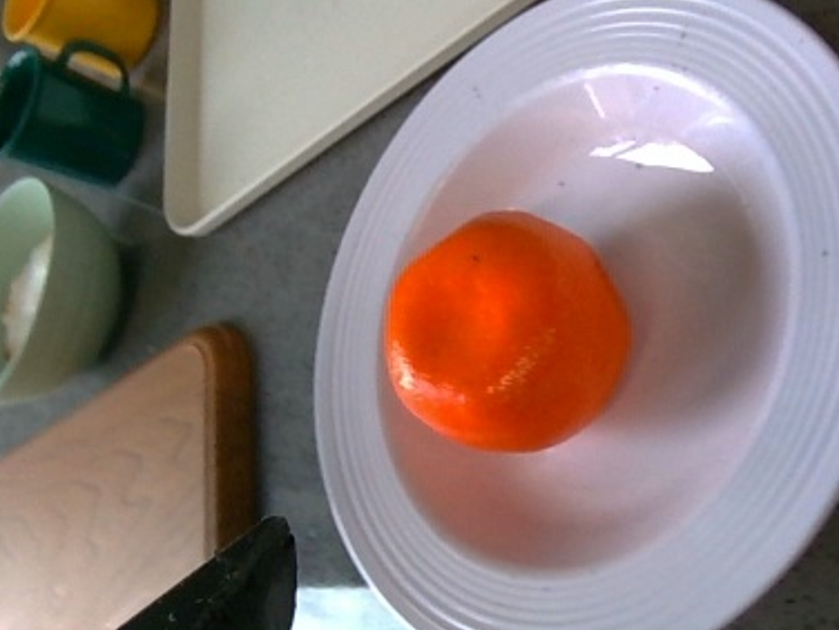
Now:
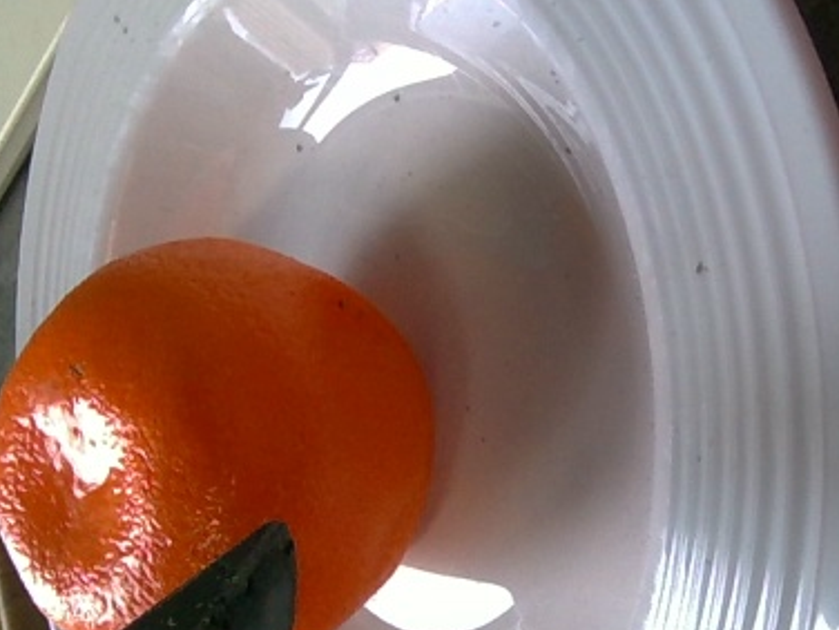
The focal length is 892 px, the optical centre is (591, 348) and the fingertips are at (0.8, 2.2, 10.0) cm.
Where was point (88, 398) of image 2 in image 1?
[479, 276]
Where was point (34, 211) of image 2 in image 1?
[374, 189]
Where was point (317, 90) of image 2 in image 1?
[587, 153]
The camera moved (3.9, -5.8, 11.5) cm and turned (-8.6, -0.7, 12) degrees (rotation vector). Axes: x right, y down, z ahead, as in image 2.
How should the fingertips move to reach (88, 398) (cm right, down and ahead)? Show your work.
In image 1: (479, 276)
Lens distortion: small
With the camera's turn undone = (479, 276) rotated by (8.6, 0.7, -12) degrees = (461, 164)
Disparity in x = 461 - 88 = 373 px
Pixels from centre = 461 - 591 = -130 px
Depth = (focal length * move right - pixels from centre * move ahead) / disparity = (892 * 3.9 - (-130) * 11.5) / 373 = (3478.8 - (-1495)) / 373 = 4973.8 / 373 = 13.3 cm
Right of the camera = (x - centre x) * depth / focal length = (88 - 591) * 13.3 / 892 = -7.5 cm
Down from the camera = (y - centre y) * depth / focal length = (398 - 348) * 13.3 / 892 = 0.7 cm
Offset = (right, down, depth) - fingertips = (-7.5, 0.7, 13.3) - (0.8, 2.2, 10.0) = (-8.3, -1.5, 3.3) cm
Between the fingers? no
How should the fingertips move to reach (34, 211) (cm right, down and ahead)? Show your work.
In image 1: (374, 189)
Lens distortion: small
With the camera's turn undone = (374, 189) rotated by (8.6, 0.7, -12) degrees = (335, 98)
Disparity in x = 335 - 34 = 301 px
Pixels from centre = 335 - 591 = -256 px
Depth = (focal length * move right - pixels from centre * move ahead) / disparity = (892 * 3.9 - (-256) * 11.5) / 301 = (3478.8 - (-2944)) / 301 = 6422.8 / 301 = 21.3 cm
Right of the camera ≈ -13.5 cm
Down from the camera ≈ -3.3 cm
Offset = (right, down, depth) - fingertips = (-13.5, -3.3, 21.3) - (0.8, 2.2, 10.0) = (-14.3, -5.5, 11.3) cm
Between the fingers? no
